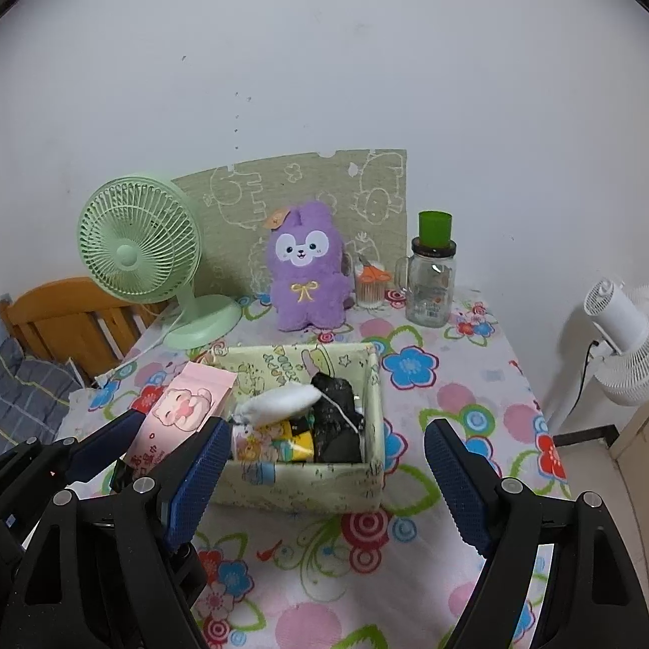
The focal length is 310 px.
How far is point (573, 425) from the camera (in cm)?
90.4
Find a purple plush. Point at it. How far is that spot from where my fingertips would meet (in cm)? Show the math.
Where the fingertips would meet: pixel (329, 426), depth ≈ 12.9 cm
Purple plush: pixel (311, 289), depth ≈ 49.7 cm
Ahead = object depth − fingertip depth = 49.7 − 12.9 = 36.8 cm
Right of the fingertips ≈ -2.7 cm
Down from the fingertips ≈ -12.2 cm
Total distance = √(ahead² + right² + down²) = √(36.8² + (-2.7)² + (-12.2)²) = 38.9 cm
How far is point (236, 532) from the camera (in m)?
0.26
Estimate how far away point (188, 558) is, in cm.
6.8
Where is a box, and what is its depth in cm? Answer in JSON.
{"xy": [292, 487], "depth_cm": 23.3}
